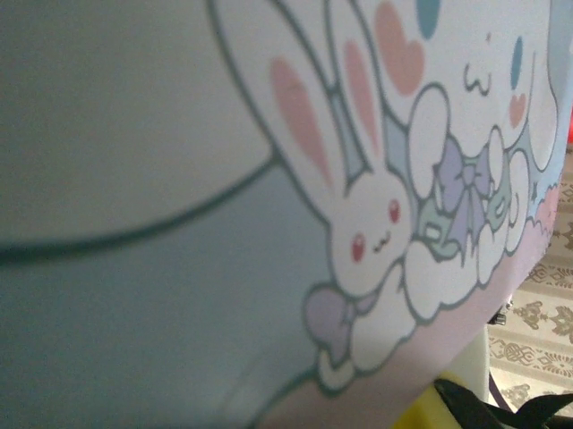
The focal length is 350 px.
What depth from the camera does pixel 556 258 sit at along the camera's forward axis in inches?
22.32

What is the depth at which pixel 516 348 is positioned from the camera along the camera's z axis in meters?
0.577

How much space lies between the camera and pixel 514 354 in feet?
1.894

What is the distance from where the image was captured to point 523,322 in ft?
1.891

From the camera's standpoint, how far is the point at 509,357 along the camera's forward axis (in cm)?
57.9

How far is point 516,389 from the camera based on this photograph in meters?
0.573

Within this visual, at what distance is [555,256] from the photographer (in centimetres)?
56.8

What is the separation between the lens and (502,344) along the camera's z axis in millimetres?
585
